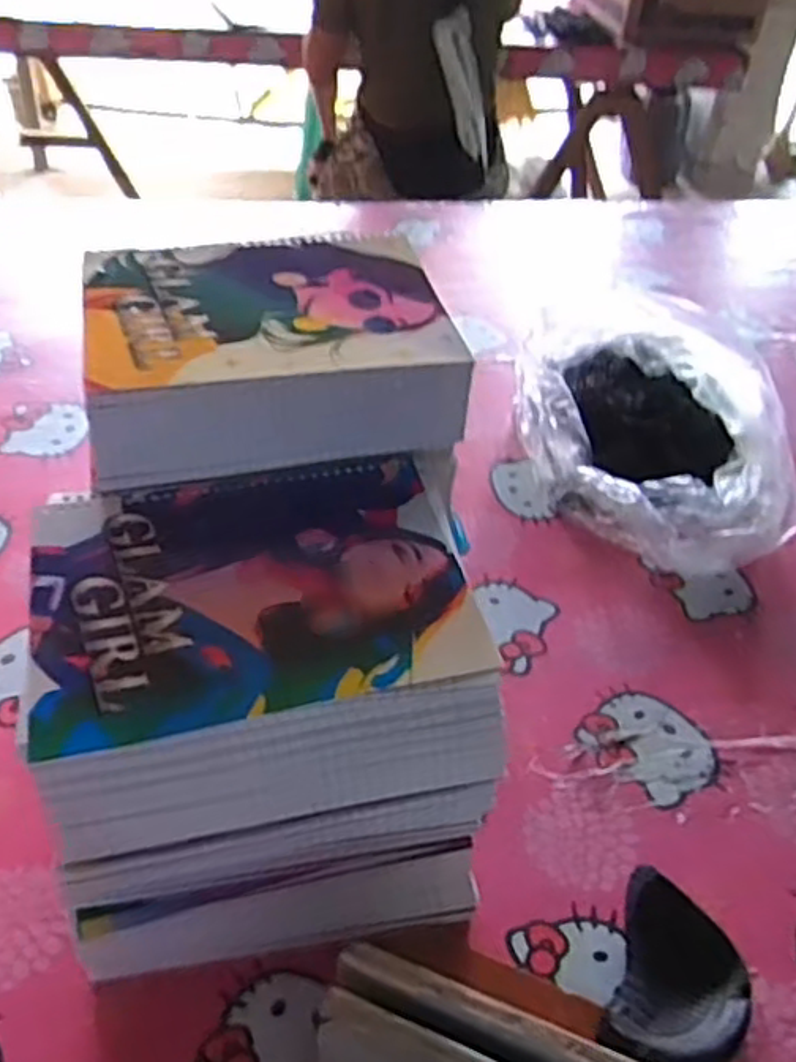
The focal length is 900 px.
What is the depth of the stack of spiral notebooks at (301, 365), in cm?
51.6
